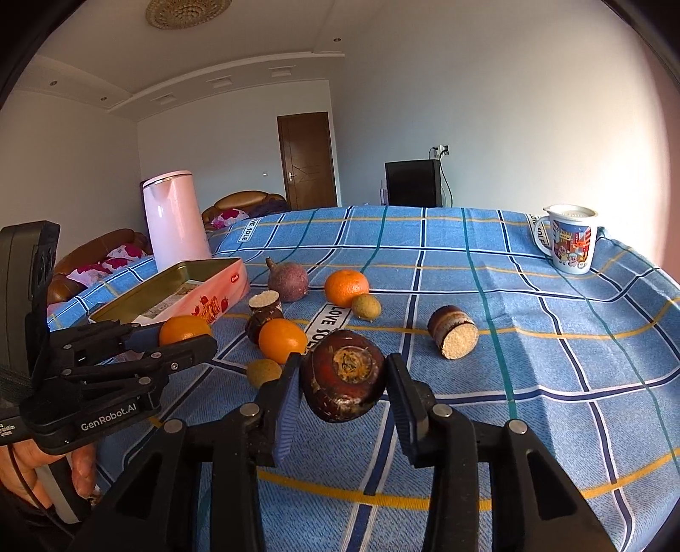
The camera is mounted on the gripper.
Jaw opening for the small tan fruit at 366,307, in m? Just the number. 0.028
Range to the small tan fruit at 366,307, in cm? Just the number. 24.5
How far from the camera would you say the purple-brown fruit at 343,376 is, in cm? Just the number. 10.1
